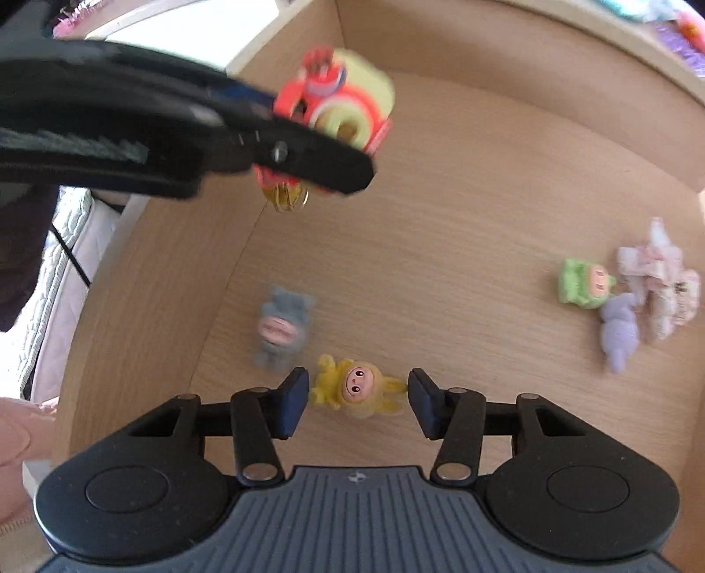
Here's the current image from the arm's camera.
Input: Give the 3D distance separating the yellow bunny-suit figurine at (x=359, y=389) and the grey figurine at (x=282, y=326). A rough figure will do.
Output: 0.06 m
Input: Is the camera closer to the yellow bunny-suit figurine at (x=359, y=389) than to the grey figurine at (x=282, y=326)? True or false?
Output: True
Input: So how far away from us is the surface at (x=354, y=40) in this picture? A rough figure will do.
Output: 0.21 m
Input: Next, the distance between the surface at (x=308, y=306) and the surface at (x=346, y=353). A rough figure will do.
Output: 0.03 m
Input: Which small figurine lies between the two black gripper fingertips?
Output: The yellow one
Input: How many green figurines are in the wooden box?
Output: One
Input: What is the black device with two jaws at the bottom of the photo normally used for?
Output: Gripping and picking up objects
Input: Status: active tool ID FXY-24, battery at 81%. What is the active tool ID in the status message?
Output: The active tool ID is FXY-24.
